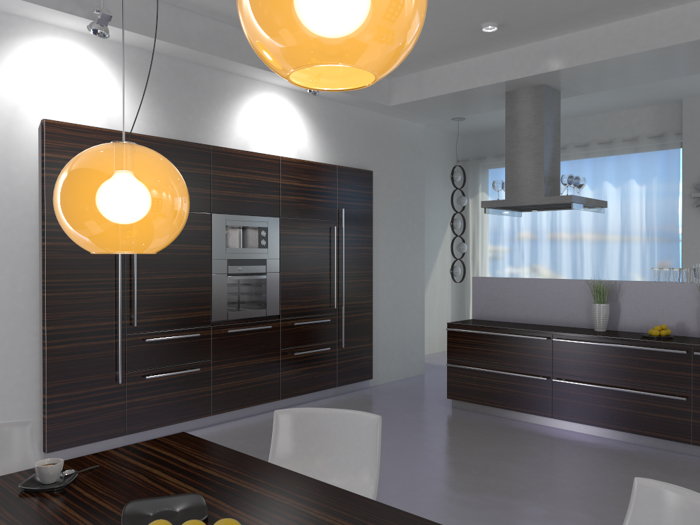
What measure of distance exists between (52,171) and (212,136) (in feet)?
4.88

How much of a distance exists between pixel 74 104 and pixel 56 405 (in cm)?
222

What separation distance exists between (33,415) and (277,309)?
2.31 meters

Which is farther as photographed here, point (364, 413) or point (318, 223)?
point (318, 223)

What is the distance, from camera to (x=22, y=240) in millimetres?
4281

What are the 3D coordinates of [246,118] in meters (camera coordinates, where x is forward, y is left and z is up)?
(5.71, 0.98, 1.36)

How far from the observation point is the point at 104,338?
465 centimetres

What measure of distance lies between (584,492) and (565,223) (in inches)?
216

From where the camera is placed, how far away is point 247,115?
572cm

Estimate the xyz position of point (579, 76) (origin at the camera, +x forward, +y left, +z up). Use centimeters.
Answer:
(566, -214, 174)

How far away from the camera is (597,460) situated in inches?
178

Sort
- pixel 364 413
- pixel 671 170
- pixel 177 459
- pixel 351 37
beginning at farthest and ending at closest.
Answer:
pixel 671 170 → pixel 364 413 → pixel 177 459 → pixel 351 37

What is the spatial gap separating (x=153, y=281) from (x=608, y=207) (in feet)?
20.6

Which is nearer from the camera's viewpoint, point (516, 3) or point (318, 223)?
point (516, 3)

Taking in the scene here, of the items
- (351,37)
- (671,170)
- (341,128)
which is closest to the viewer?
(351,37)

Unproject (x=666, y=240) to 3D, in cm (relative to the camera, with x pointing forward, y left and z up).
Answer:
(781, -408, 29)

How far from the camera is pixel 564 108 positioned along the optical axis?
320 inches

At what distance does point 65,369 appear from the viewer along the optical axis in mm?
4441

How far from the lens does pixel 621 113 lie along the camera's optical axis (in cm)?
827

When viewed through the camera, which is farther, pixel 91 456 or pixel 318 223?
pixel 318 223

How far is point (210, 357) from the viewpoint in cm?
537

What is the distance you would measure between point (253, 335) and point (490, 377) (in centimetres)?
227

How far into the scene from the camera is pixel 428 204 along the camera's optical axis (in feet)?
30.7
